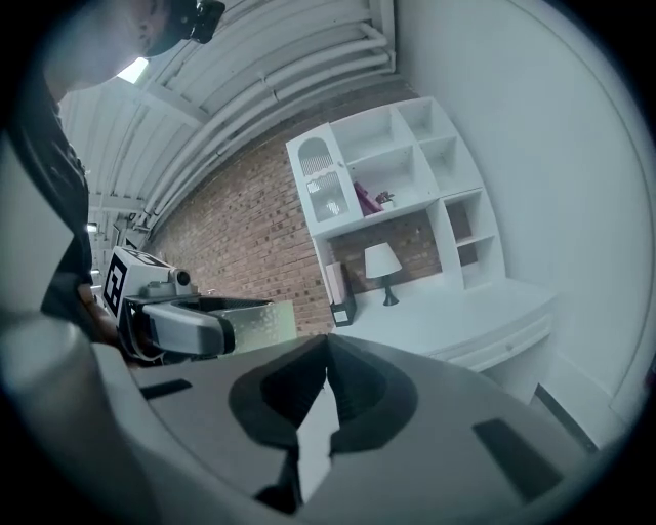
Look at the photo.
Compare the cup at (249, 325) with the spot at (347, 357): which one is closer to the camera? The spot at (347, 357) is closer to the camera.
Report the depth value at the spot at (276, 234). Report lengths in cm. It's 123.9cm away.
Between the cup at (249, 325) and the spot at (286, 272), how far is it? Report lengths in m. 1.172m or so.
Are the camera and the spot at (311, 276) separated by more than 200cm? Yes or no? No
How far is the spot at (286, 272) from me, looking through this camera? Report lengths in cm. Somewhere near 123.9cm.
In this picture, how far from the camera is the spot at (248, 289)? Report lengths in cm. Looks like 136.3cm.
